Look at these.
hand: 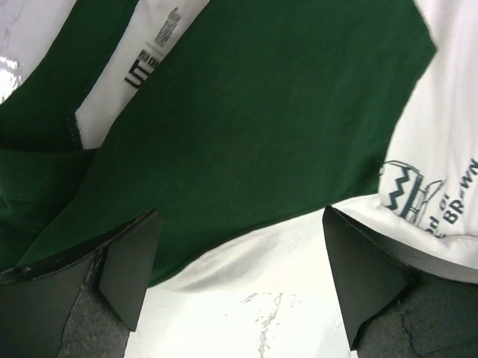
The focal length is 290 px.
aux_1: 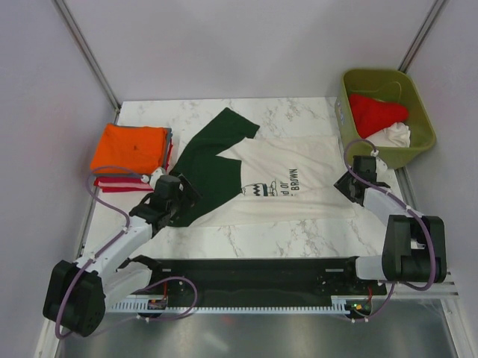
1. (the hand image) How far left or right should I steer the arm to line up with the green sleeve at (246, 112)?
Right: 0.004 metres.
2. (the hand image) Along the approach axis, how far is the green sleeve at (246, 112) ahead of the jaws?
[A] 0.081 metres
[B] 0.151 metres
A
